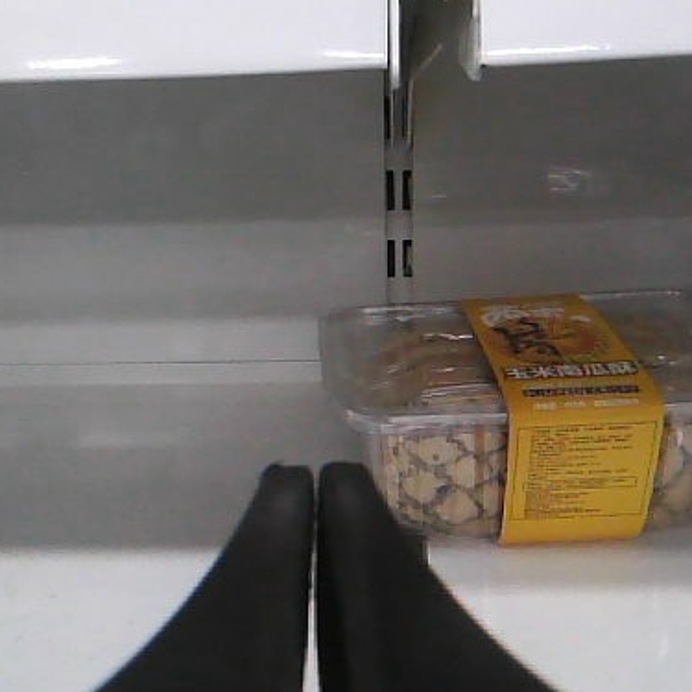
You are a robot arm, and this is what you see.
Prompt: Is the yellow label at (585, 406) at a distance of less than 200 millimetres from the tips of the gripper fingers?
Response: No

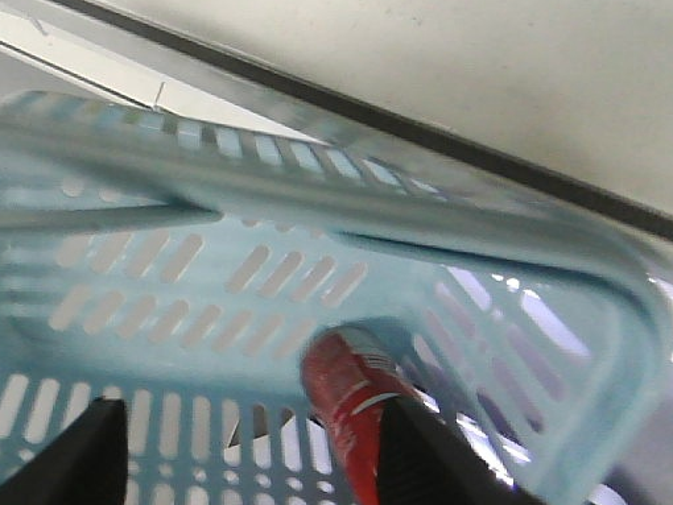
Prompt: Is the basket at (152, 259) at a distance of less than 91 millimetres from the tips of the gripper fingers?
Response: No

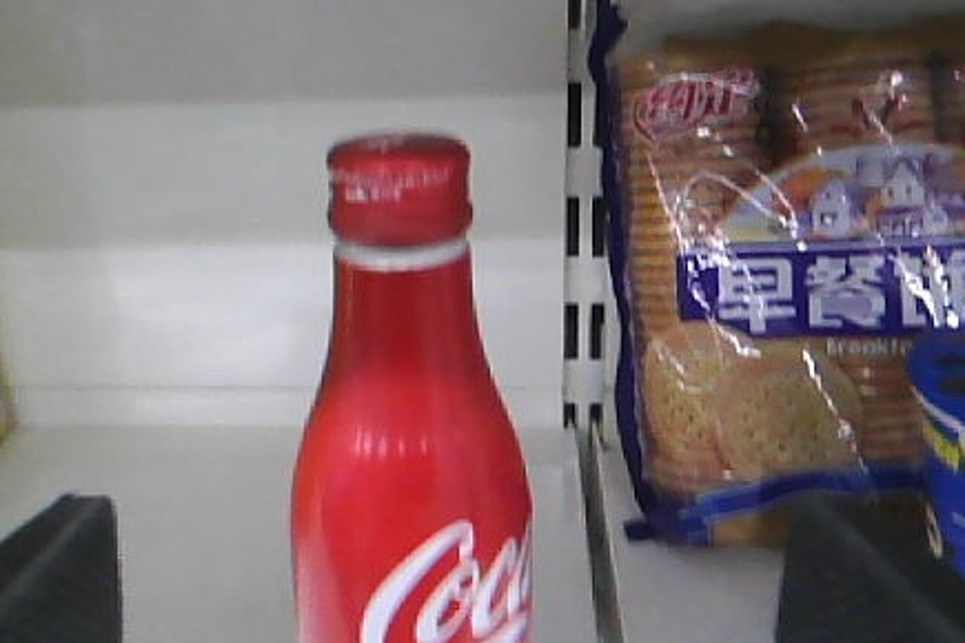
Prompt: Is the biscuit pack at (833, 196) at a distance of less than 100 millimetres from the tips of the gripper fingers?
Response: No

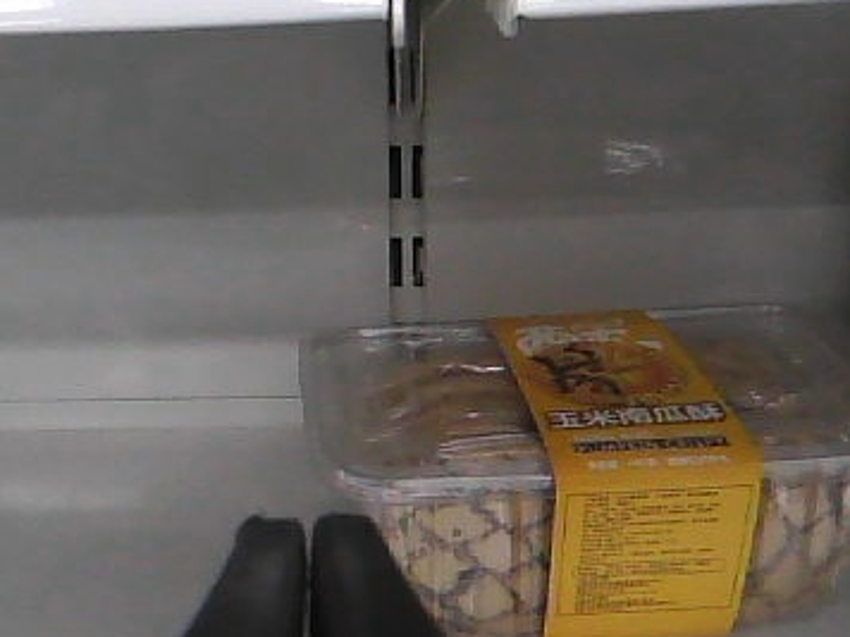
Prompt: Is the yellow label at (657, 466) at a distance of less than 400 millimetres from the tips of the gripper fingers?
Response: Yes

